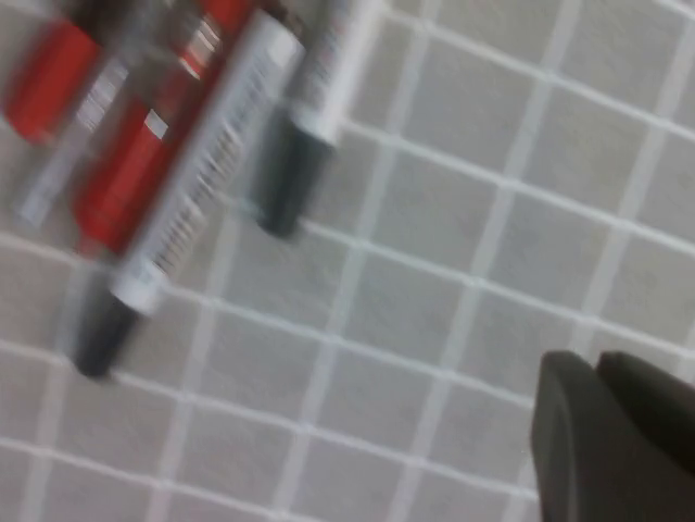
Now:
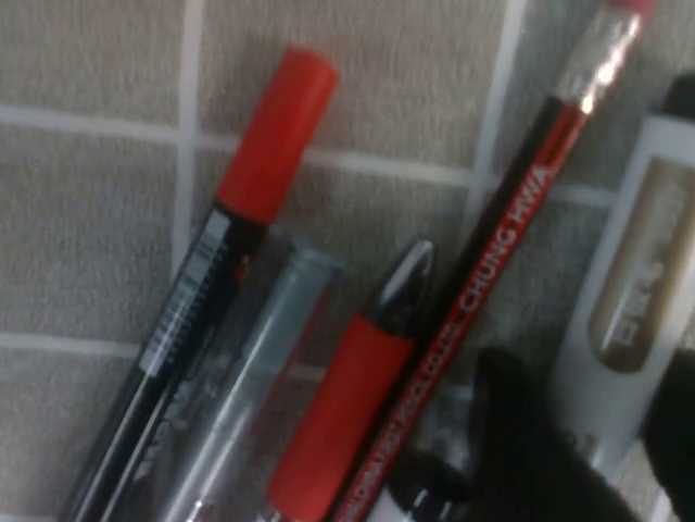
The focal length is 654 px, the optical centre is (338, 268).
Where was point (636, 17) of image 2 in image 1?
out of view
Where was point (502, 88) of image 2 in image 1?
out of view
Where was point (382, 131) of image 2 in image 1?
out of view
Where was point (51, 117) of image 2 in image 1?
out of view
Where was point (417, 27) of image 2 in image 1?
out of view
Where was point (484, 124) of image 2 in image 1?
out of view
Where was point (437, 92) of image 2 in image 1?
out of view
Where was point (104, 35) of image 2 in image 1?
out of view
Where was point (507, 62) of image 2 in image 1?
out of view
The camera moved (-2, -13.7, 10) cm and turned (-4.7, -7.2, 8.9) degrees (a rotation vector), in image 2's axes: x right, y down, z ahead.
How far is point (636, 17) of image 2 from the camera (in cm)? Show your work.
Same point in image 1: out of view, so can't triangulate
Estimated depth ≈ 9.5 cm
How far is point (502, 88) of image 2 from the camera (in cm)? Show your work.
Same point in image 1: out of view, so can't triangulate
Estimated depth ≈ 10.1 cm
